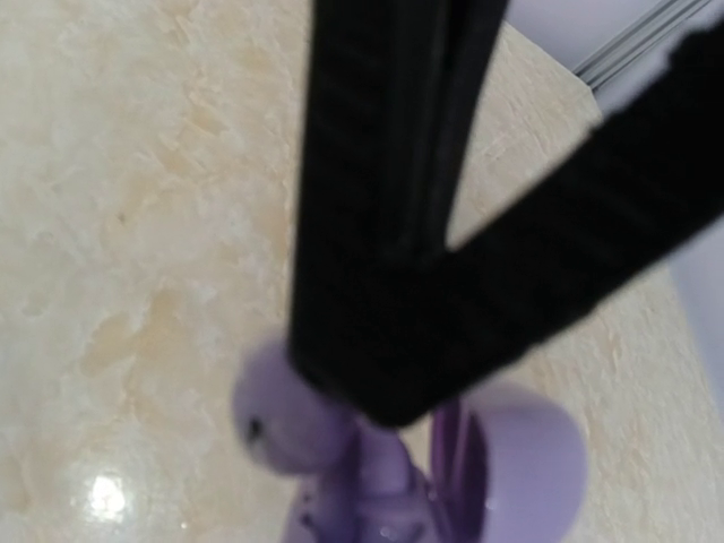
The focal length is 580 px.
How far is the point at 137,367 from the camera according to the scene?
8.11 inches

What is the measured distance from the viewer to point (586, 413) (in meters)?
0.38

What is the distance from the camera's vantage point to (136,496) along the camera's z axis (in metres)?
0.18

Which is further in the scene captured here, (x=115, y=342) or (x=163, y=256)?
(x=163, y=256)

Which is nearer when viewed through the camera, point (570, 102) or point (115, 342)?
point (115, 342)

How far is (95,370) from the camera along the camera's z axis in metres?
0.20

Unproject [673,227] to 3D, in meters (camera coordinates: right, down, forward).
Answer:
(0.019, -0.003, 0.032)

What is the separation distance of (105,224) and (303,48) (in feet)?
0.69

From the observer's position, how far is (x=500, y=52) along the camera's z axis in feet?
2.01

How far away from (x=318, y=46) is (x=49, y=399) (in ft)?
0.59

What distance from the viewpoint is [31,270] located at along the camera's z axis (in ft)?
0.64

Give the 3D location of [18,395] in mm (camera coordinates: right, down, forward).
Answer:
(-113, 41, 174)

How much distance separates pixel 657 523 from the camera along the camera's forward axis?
1.226ft

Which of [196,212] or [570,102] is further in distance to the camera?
[570,102]

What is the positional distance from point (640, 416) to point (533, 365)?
14.0cm

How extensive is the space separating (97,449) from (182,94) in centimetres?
18.4

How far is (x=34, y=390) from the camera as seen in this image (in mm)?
178

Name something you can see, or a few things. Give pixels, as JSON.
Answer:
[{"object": "earbud", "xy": [277, 416]}]
